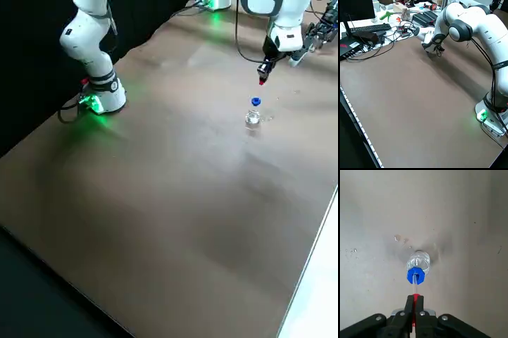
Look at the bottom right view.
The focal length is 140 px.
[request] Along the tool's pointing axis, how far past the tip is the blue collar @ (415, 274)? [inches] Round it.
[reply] The blue collar @ (415, 274) is 4 inches ahead.
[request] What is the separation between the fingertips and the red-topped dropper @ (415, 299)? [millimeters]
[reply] About 19 millimeters from the red-topped dropper @ (415, 299).
